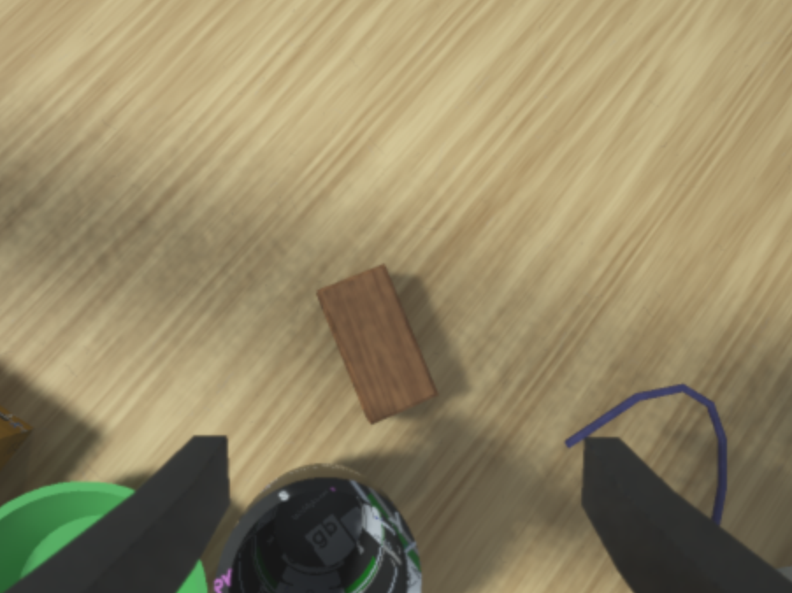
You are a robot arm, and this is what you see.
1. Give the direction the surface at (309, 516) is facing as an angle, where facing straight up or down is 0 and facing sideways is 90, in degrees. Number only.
0
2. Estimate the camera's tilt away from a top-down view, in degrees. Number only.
9
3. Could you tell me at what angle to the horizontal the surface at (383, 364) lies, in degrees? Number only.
0
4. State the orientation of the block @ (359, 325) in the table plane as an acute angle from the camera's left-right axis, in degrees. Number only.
67
